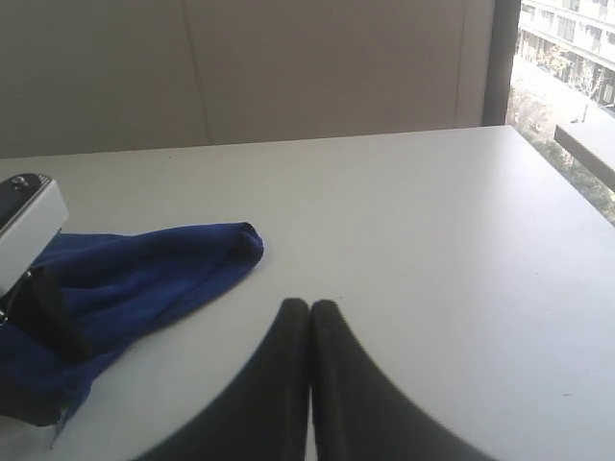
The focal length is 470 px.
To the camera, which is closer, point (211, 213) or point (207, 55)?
point (211, 213)

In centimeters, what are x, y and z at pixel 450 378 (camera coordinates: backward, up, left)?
(-31.7, -11.1, -9.6)

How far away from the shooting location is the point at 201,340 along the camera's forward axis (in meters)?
0.363

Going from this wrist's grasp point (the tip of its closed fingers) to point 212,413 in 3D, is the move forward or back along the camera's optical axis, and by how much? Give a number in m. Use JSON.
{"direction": "back", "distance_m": 0.050}

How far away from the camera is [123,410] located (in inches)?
12.28

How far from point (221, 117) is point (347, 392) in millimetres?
895

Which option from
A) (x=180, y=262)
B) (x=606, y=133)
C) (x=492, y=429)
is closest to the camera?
(x=492, y=429)

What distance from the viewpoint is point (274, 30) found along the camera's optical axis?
0.862 m

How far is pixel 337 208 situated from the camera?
0.532 meters

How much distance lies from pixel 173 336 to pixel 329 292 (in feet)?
0.427

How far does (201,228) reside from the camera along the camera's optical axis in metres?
0.436

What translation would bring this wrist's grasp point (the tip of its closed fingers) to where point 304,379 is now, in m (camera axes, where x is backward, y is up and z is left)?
(0.031, 0.002, 0.002)

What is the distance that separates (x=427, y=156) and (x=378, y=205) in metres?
0.152

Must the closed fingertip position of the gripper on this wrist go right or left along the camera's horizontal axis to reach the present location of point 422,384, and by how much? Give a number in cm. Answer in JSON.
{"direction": "right", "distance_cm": 7.5}

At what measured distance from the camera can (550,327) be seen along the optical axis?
1.155 ft

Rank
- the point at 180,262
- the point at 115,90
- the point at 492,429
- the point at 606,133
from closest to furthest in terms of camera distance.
the point at 492,429, the point at 180,262, the point at 606,133, the point at 115,90

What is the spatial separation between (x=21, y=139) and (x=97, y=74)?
198 mm

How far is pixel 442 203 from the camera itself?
0.527 metres

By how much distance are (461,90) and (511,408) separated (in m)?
0.798

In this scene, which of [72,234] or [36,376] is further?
[72,234]

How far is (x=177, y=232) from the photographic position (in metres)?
0.426

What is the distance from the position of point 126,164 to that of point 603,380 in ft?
2.045

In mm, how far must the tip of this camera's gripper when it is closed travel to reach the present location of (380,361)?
230

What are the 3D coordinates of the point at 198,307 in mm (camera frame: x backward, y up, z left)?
(-397, -81, 90)

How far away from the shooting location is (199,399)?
315 millimetres

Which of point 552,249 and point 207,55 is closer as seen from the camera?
point 552,249

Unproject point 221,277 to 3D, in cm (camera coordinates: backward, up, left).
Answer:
(-42.1, -5.9, 7.5)
